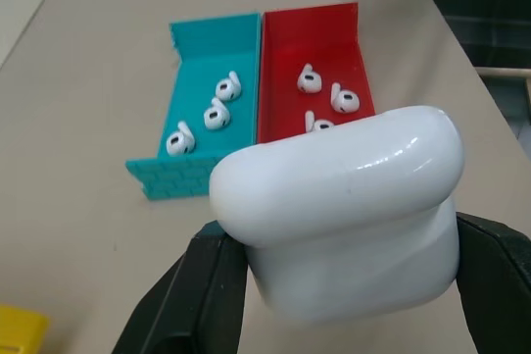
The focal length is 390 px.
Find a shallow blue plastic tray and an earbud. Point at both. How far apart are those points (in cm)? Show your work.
Shallow blue plastic tray: pixel (217, 46), depth: about 29.9 cm
Earbud: pixel (345, 101), depth: about 24.7 cm
Difference in the image plane: about 11.2 cm
Depth difference = 29.9 - 24.7 = 5.2 cm
Distance = sqrt(difference in the image plane^2 + depth difference^2) = sqrt(11.2^2 + 5.2^2) = 12.3 cm
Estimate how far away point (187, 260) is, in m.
0.077
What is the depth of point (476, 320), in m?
0.086
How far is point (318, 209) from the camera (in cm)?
7.5
